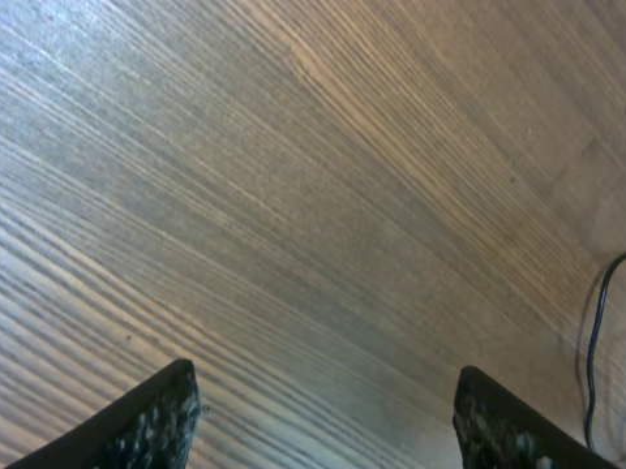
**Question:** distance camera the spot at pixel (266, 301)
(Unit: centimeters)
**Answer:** The estimated depth of the spot at pixel (266, 301) from the camera is 21.2 centimeters.

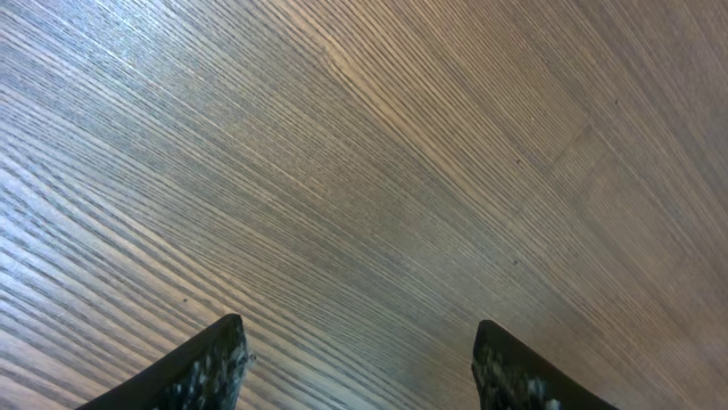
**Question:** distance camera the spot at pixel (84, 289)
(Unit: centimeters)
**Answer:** The estimated depth of the spot at pixel (84, 289) from the camera is 17.9 centimeters.

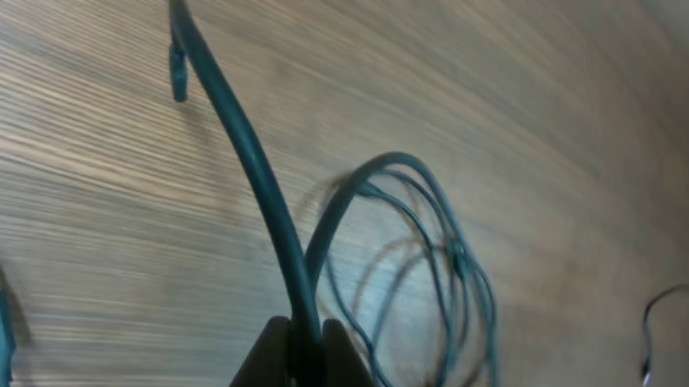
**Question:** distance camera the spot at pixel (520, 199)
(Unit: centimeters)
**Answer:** The estimated depth of the spot at pixel (520, 199) from the camera is 42.7 centimeters.

